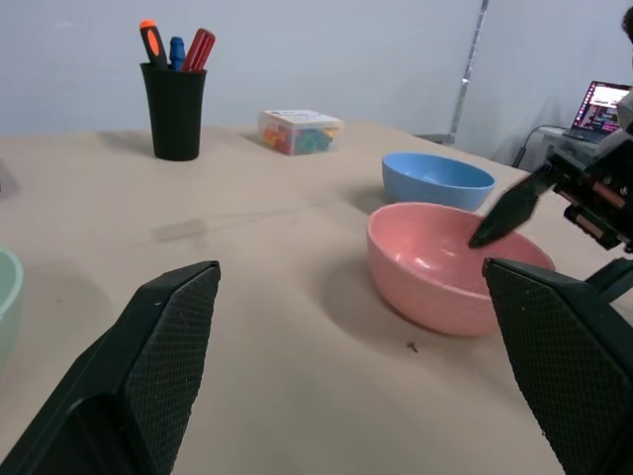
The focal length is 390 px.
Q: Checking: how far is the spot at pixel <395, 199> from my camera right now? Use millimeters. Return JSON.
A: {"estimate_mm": 461}
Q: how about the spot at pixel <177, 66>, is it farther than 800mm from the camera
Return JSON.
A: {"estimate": false}
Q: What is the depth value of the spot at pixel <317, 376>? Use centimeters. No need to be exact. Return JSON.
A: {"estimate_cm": 23}
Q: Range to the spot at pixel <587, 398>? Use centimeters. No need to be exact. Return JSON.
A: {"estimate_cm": 6}
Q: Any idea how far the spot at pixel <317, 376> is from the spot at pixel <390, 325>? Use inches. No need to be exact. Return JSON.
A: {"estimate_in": 3}
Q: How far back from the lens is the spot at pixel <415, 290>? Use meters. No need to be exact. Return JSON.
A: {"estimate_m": 0.25}
